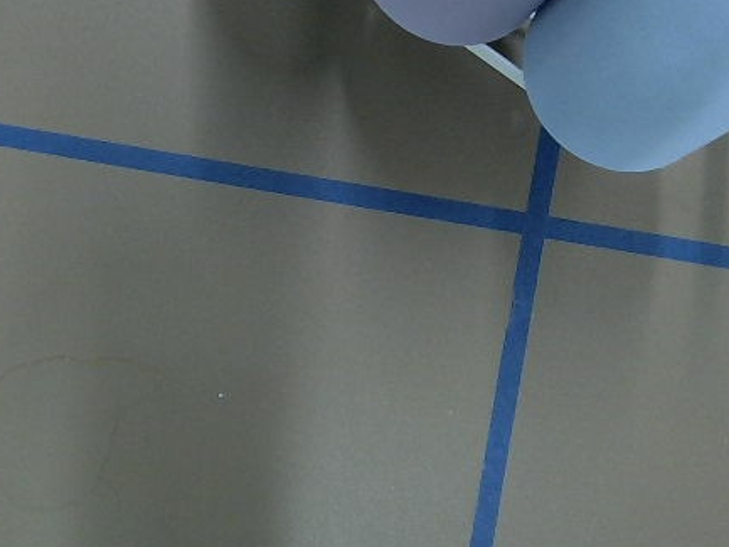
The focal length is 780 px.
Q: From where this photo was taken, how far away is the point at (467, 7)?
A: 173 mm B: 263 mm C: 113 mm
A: B
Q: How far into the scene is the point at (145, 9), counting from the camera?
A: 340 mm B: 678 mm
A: A
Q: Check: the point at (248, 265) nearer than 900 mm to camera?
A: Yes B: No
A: A
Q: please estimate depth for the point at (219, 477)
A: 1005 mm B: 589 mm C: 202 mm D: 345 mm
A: D
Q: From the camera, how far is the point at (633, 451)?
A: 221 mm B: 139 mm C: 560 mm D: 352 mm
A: D
